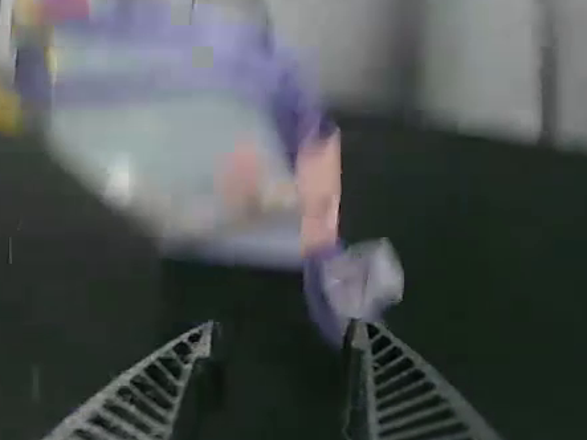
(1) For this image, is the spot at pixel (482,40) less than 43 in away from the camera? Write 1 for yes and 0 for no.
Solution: 1
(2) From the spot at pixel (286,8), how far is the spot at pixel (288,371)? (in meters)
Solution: 0.360 m
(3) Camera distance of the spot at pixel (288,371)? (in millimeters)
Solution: It's about 312 mm away.
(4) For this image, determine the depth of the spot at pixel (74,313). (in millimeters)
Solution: 339 mm or so.
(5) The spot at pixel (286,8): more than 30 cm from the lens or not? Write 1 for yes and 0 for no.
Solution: 1
